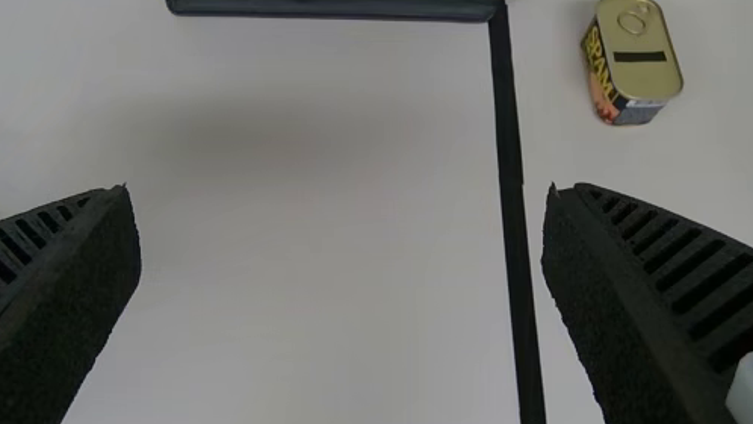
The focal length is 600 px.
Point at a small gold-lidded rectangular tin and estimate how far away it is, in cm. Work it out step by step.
Position in the image: (629, 55)
Endpoints: (589, 70), (672, 47)
Size in the image = √((672 − 589)² + (70 − 47)²) = 86 px
Real size ≈ 6.5 cm
Depth = focal length × real size ÷ size in the image = 600 × 6.5 ÷ 86 = 45.3 cm
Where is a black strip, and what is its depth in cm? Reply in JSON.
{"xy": [501, 59], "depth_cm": 51.5}
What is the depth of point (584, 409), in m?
0.40
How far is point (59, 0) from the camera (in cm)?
53.2
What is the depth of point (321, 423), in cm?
39.2
